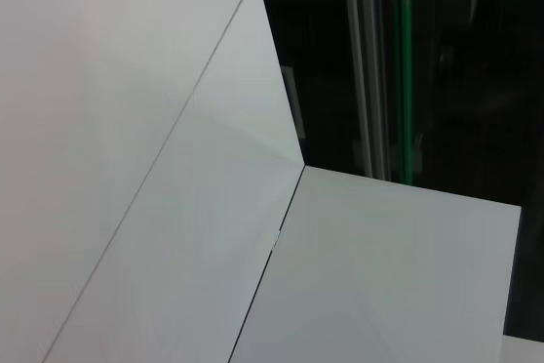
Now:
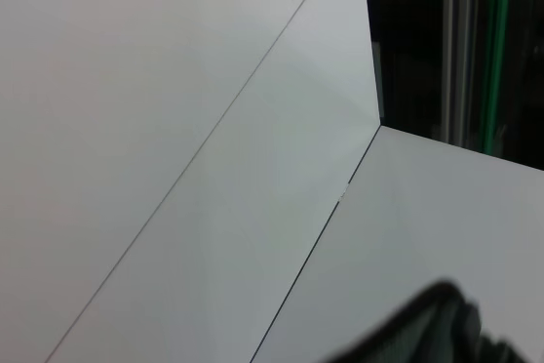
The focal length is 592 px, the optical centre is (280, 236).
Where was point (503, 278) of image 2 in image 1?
[445, 314]
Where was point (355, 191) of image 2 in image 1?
[286, 238]
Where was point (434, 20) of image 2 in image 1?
[342, 40]
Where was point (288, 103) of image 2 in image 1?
[205, 166]
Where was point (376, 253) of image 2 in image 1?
[316, 302]
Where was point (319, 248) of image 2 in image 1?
[256, 303]
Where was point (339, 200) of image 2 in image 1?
[272, 249]
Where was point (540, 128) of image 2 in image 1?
[454, 134]
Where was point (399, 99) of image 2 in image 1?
[317, 118]
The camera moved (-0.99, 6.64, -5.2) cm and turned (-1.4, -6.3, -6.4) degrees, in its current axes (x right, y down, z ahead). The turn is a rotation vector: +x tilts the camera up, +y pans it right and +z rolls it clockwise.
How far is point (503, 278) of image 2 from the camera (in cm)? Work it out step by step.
Match in image 1: (445, 314)
Lens distortion: small
Without the rotation = (445, 314) rotated by (1.4, 6.3, 6.4) degrees = (507, 324)
Disparity in y = 324 − 278 = 46 px
Pixels from centre = 324 − 236 = 88 px
Depth = (focal length × move down − pixels from centre × move ahead) / disparity = (592 × 6.64 − 88 × (-5.2)) / 46 = (3930.88 − (-457.6)) / 46 = 4388.48 / 46 = 95.4 cm
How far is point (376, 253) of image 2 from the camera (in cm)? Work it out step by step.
Match in image 1: (316, 302)
Lens distortion: small
Without the rotation = (316, 302) rotated by (1.4, 6.3, 6.4) degrees = (375, 295)
Disparity in y = 295 − 253 = 42 px
Pixels from centre = 295 − 236 = 59 px
Depth = (focal length × move down − pixels from centre × move ahead) / disparity = (592 × 6.64 − 59 × (-5.2)) / 42 = (3930.88 − (-306.8)) / 42 = 4237.68 / 42 = 100.9 cm
